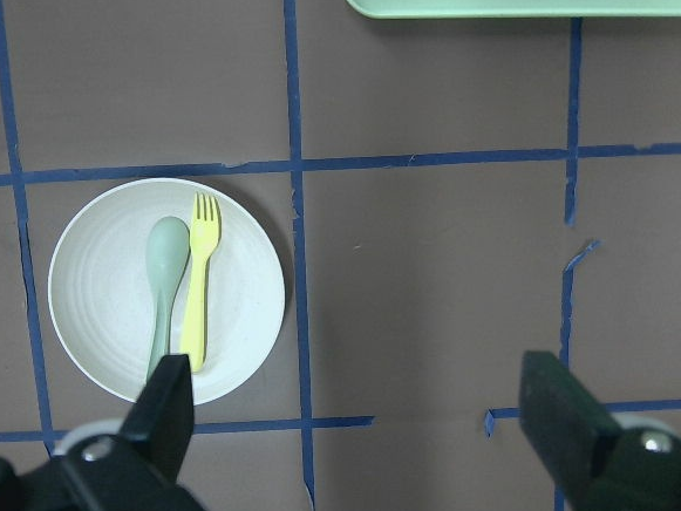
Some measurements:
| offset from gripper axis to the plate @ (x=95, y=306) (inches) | left 8.3, down 3.5 |
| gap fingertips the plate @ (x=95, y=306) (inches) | 14.9 |
